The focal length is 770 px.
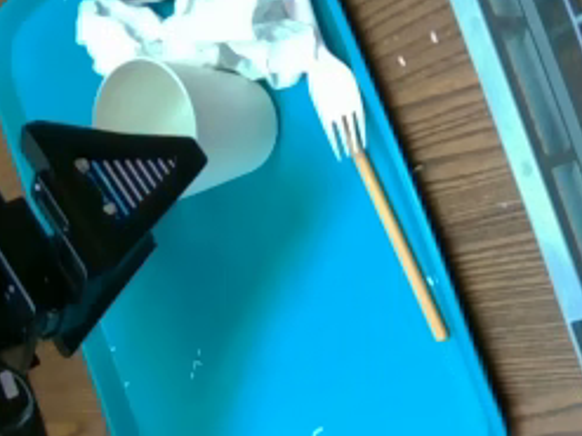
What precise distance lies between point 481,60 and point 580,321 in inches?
3.71

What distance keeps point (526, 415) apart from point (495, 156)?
0.130 meters

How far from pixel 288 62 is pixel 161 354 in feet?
0.765

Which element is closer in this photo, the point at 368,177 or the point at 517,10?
the point at 517,10

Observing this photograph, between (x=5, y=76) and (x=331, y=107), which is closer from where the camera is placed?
(x=331, y=107)

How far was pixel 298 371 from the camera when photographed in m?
0.458

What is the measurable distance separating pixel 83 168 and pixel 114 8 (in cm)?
21.3

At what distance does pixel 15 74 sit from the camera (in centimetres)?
57.7

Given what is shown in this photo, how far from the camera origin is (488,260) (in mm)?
384

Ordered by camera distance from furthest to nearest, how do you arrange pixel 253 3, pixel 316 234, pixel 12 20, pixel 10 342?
pixel 12 20, pixel 316 234, pixel 253 3, pixel 10 342

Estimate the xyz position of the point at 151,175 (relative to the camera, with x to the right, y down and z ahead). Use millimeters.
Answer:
(-58, -18, 316)

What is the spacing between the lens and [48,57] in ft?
1.810

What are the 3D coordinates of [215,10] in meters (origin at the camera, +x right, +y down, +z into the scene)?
(-0.042, -0.114, 0.422)

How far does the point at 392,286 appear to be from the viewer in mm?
413

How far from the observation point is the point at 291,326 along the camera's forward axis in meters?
0.457

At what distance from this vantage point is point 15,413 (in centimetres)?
62.4

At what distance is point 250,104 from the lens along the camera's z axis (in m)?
0.413

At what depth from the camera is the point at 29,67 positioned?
0.566 m

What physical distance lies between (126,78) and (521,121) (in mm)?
213

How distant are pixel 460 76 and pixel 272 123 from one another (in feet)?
0.356

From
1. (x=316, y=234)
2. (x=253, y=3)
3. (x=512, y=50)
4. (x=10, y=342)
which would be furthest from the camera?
(x=316, y=234)

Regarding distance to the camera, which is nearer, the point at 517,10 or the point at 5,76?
the point at 517,10

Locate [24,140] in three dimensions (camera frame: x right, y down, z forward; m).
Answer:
(-0.105, -0.030, 0.294)
